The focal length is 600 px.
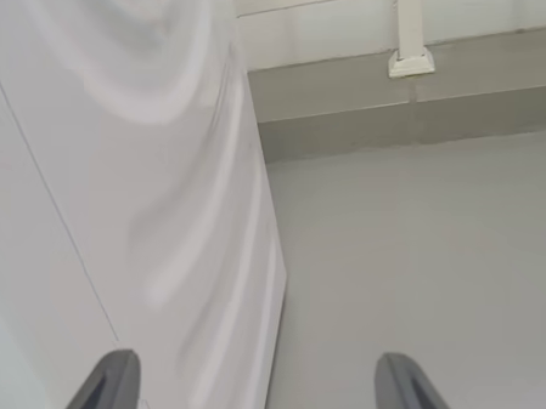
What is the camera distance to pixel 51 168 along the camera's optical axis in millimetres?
246

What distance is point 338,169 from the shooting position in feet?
3.299

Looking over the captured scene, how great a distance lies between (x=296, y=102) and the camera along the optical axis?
1086mm

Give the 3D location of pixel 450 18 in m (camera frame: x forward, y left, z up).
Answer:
(1.194, -0.323, 0.334)

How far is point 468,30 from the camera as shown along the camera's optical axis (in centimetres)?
119.8

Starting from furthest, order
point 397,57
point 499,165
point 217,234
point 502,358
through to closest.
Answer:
point 397,57
point 499,165
point 502,358
point 217,234

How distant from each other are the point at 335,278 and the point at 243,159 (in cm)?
23.6

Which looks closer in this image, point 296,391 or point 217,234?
point 217,234

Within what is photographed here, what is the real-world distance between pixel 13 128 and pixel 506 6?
1.123 m

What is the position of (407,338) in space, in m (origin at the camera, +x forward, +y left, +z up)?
(0.638, -0.145, -0.144)

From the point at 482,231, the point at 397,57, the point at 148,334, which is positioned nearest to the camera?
the point at 148,334

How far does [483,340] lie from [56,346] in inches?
19.63

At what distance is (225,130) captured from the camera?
526 mm

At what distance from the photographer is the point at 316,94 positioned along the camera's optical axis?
110.6 cm

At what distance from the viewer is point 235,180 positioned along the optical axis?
54.2cm

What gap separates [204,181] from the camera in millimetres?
452

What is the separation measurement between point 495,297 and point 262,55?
715 mm

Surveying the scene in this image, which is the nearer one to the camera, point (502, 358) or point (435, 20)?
point (502, 358)

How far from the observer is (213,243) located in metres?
0.460

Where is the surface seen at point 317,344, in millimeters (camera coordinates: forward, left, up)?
(655, -50, -156)

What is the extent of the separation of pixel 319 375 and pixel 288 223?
1.026 ft

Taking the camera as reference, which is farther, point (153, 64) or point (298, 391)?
point (298, 391)

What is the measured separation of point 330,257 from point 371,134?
307 mm
